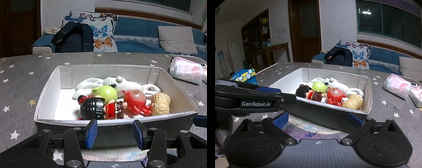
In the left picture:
The z-distance from the camera to the blue sofa at pixel [139, 34] is 188.4 cm.
The distance from the camera to the point at [42, 61] minus the distance to the grey star-printed tablecloth at pixel [9, 88] comes out to 16.0 cm.
The distance between the lens and the dark backpack at pixel [74, 38] is 128.7 cm.
Measured from the camera, the farther of the point at [57, 86] and the point at [47, 124] is the point at [57, 86].
For the point at [11, 38] versus the point at [71, 4], the deeper object is the point at [11, 38].
Relative to the camera, the point at [10, 146] sits at a depth of 21.6 cm.
Seen from the camera, the point at [36, 12] lies at a depth of 179.5 cm.
